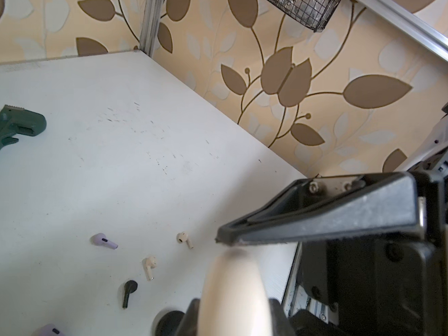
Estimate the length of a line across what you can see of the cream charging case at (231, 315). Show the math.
True size ≈ 2.1 cm
Edge pixels: (198, 315), (270, 315)
Apparent size = 270 - 198 = 72 px
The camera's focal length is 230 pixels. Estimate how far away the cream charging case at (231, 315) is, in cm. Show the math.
Depth = focal length * true size / apparent size = 230 * 2.1 / 72 = 6.7 cm
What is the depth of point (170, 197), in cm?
43.6
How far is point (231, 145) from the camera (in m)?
0.64
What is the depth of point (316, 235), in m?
0.09
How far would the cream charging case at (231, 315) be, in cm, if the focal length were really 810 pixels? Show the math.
Depth = focal length * true size / apparent size = 810 * 2.1 / 72 = 23.6 cm
